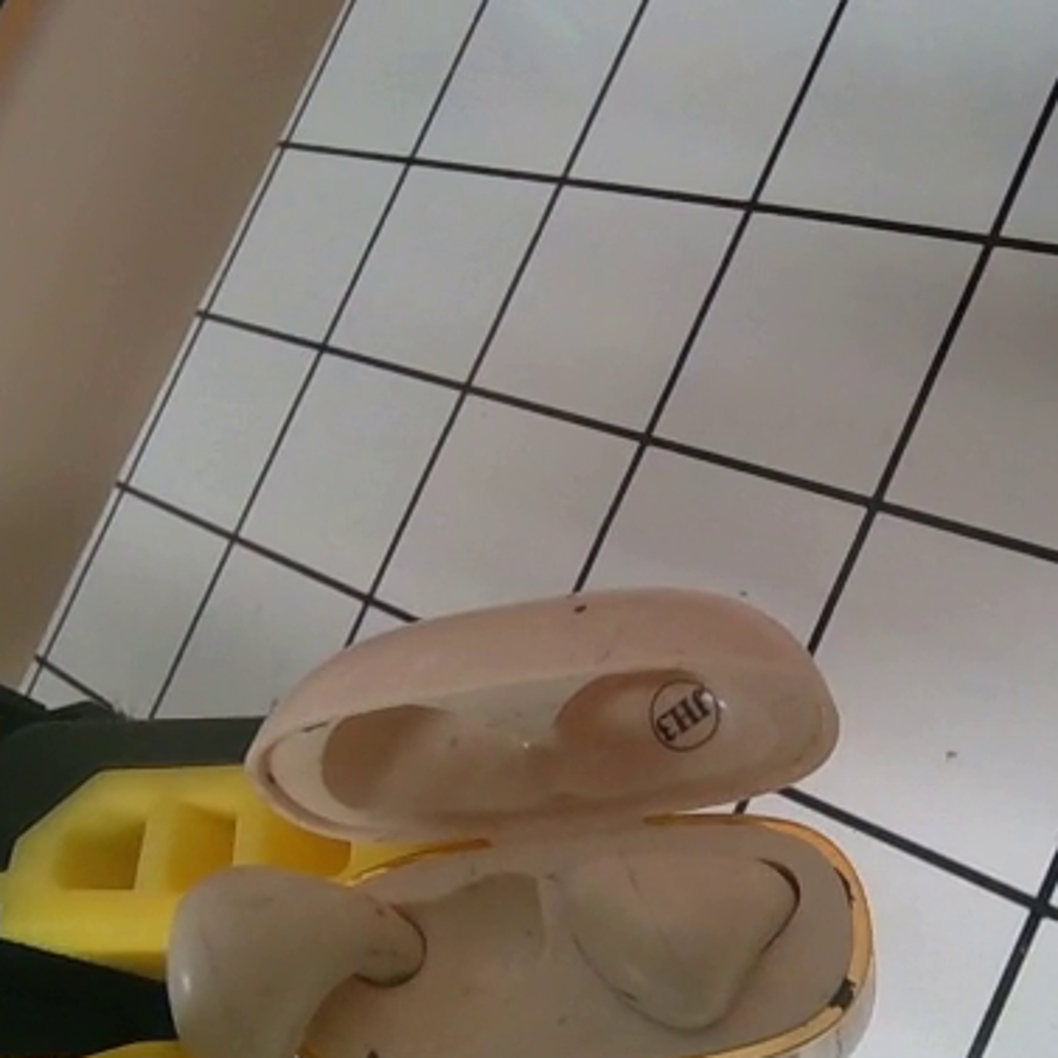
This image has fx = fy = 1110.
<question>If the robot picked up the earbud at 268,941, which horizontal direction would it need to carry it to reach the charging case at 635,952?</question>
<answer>right</answer>
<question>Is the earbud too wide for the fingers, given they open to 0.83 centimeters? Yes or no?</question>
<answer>Yes.</answer>
